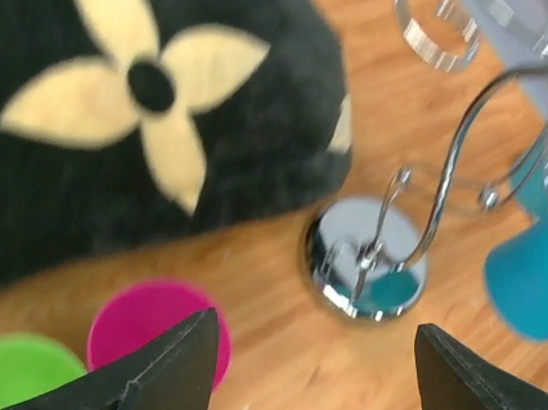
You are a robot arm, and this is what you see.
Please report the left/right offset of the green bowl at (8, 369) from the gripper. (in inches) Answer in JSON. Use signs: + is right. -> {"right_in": -7.0}
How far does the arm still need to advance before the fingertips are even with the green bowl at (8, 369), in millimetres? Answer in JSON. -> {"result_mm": 52}
